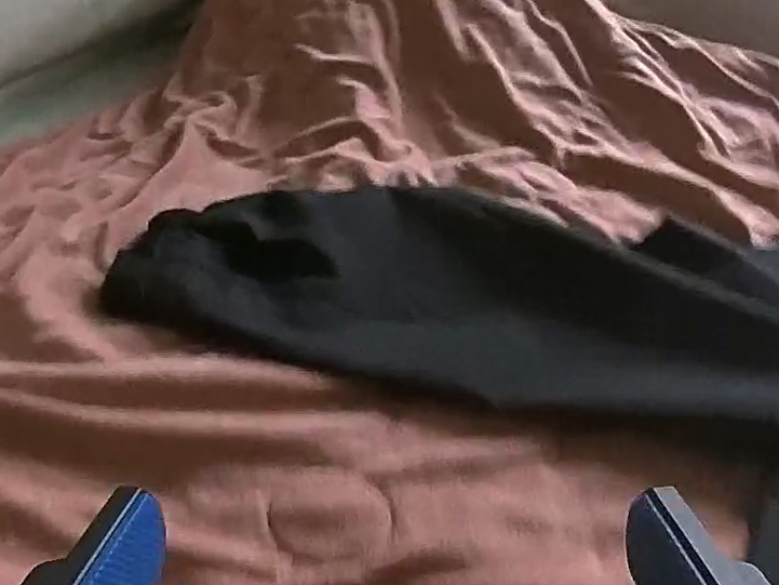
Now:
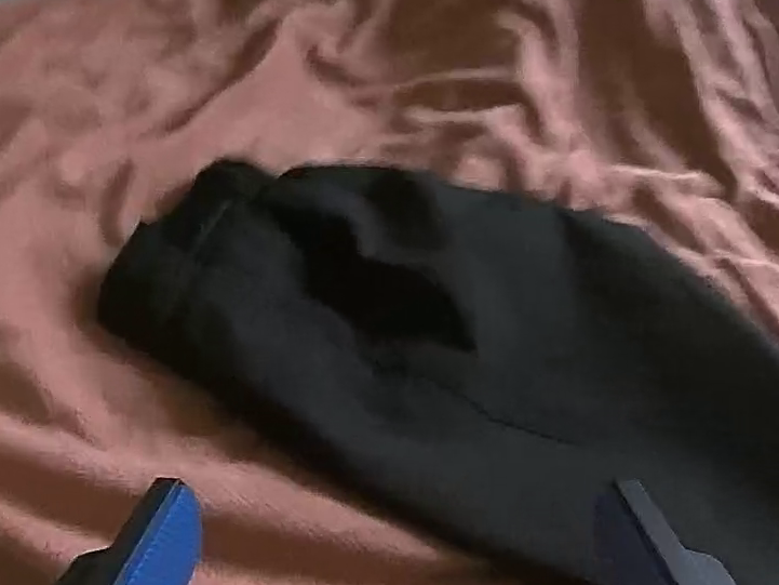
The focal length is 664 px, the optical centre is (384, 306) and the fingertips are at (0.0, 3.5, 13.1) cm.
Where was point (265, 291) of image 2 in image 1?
[201, 270]
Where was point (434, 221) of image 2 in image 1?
[302, 210]
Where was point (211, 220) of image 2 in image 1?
[160, 241]
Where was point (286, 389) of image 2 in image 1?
[225, 315]
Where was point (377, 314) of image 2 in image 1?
[272, 269]
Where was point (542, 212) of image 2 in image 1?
[378, 191]
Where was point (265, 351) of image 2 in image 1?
[207, 300]
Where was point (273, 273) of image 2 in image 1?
[204, 260]
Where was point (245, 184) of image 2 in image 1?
[179, 219]
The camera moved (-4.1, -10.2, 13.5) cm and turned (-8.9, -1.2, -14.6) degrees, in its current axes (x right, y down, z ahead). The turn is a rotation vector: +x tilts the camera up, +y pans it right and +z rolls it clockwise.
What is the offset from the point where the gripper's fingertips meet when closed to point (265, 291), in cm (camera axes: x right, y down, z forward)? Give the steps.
Same point in image 1: (201, 270)
Lens distortion: small
Corrected for the turn = (201, 270) rotated by (8.9, 1.2, 14.6) degrees = (240, 122)
Shift in y = 122 - 291 = -169 px
Pixels from centre = 122 - 306 = -184 px
Depth = (focal length * move down - pixels from centre * move ahead) / shift = (664 * (-10.2) - (-184) * 13.5) / (-169) = (-6772.8 - (-2484)) / (-169) = -4288.8 / (-169) = 25.4 cm
Right of the camera = (x - centre x) * depth / focal length = (265 - 384) * 25.4 / 664 = -4.6 cm
Down from the camera = (y - centre y) * depth / focal length = (291 - 306) * 25.4 / 664 = -0.6 cm
Offset = (right, down, depth) - fingertips = (-4.6, -0.6, 25.4) - (0.0, 3.5, 13.1) = (-4.6, -4.1, 12.3) cm
Between the fingers? no
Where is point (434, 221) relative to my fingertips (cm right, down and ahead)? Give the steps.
Same point in image 1: (302, 210)
Lens distortion: small
Corrected for the turn = (302, 210) rotated by (8.9, 1.2, 14.6) degrees = (354, 86)
Shift in y = 86 - 221 = -135 px
Pixels from centre = 86 - 306 = -220 px
Depth = (focal length * move down - pixels from centre * move ahead) / shift = (664 * (-10.2) - (-220) * 13.5) / (-135) = (-6772.8 - (-2970)) / (-135) = -3802.8 / (-135) = 28.2 cm
Right of the camera = (x - centre x) * depth / focal length = (434 - 384) * 28.2 / 664 = 2.1 cm
Down from the camera = (y - centre y) * depth / focal length = (221 - 306) * 28.2 / 664 = -3.6 cm
Offset = (right, down, depth) - fingertips = (2.1, -3.6, 28.2) - (0.0, 3.5, 13.1) = (2.1, -7.1, 15.1) cm
Between the fingers? no
